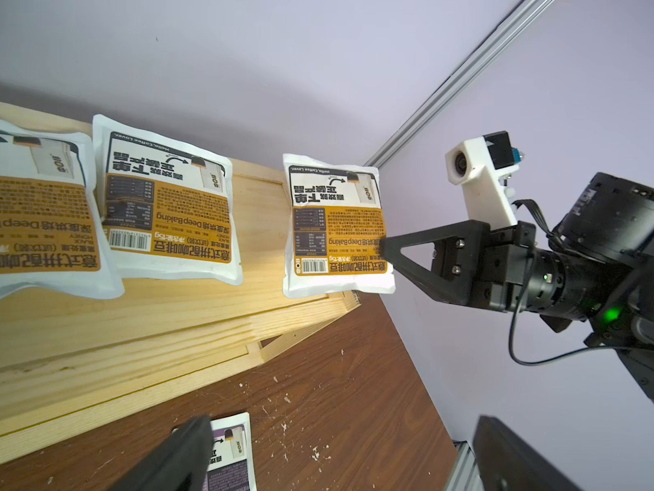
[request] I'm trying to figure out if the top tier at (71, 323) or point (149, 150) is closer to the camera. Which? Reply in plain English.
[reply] Looks like the top tier at (71, 323).
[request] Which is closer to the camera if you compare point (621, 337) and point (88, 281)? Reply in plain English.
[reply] Point (88, 281) is the nearer one.
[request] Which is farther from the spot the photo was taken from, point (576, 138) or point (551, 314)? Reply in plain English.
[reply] I think point (576, 138).
